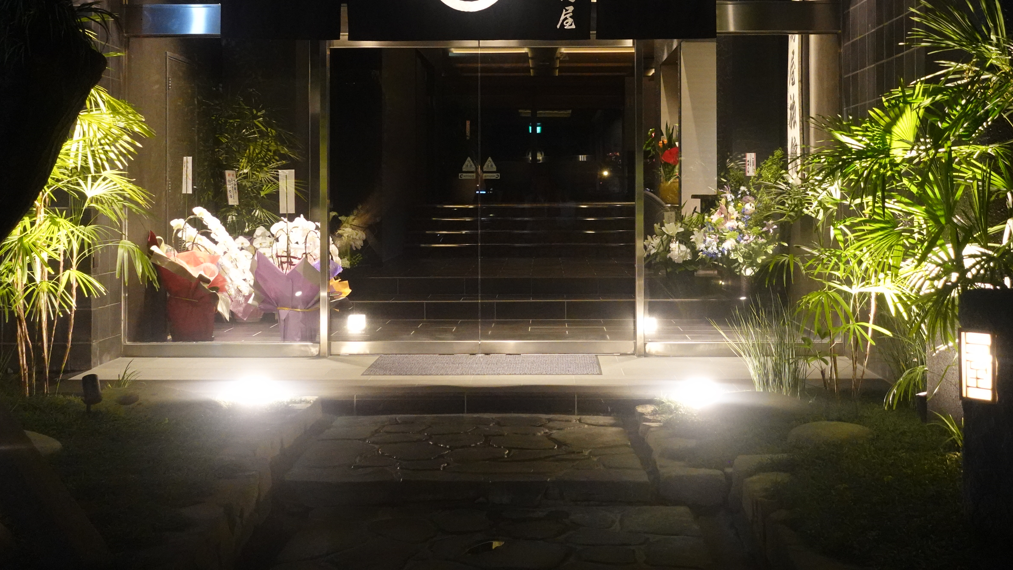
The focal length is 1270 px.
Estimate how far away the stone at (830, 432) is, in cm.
580.0
